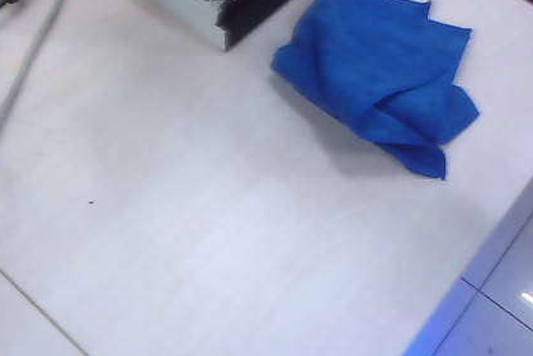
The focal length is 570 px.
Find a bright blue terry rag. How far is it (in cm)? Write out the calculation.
Position in the image: (368, 56)
Edges: (308, 11), (471, 122)
Size in the image = sqrt((471 - 308)^2 + (122 - 11)^2) = 197 px
Actual size ≈ 20.2 cm
Distance from the camera = focal length * actual size / size in the image = 570 * 20.2 / 197 = 58.4 cm
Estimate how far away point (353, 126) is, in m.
0.53
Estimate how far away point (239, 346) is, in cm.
47.8
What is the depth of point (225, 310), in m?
0.49
